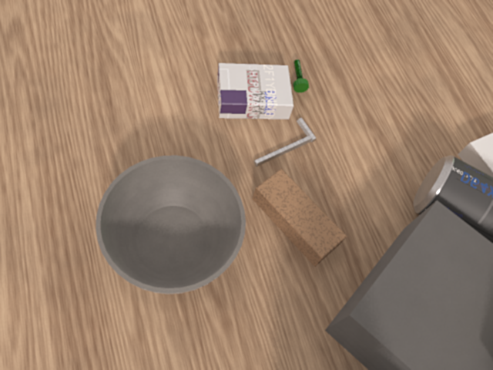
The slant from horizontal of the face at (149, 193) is 51 deg.
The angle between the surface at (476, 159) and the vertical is 0 deg.
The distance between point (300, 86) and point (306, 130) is 2 inches.
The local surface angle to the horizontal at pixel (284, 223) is 89 deg.
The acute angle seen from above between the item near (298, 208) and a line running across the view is 48 deg.
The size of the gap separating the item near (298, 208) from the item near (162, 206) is 1 inch.
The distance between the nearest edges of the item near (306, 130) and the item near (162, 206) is 2 inches.
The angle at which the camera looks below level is 62 deg.
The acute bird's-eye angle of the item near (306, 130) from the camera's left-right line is 30 deg.
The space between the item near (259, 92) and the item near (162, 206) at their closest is 3 inches.
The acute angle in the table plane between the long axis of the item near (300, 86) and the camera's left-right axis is 85 deg.
